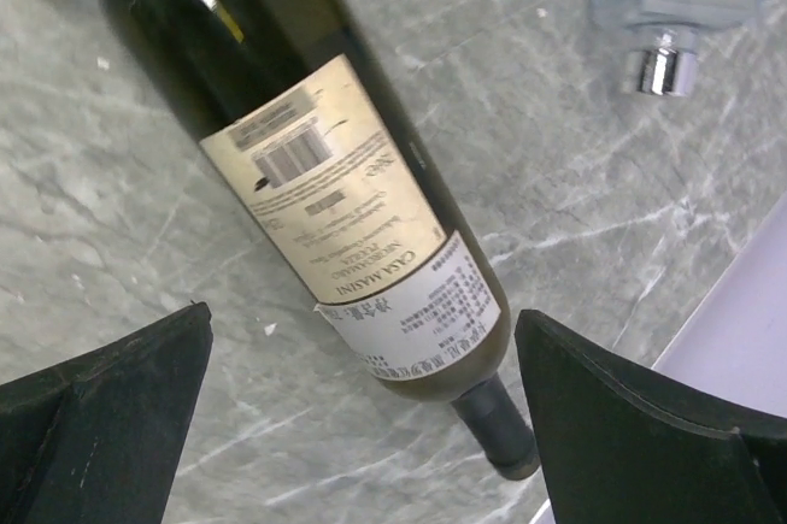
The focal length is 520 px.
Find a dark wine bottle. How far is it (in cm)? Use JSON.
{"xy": [241, 37], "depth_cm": 15.6}
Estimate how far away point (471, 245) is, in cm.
21.1
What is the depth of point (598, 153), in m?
0.322
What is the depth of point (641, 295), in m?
0.371
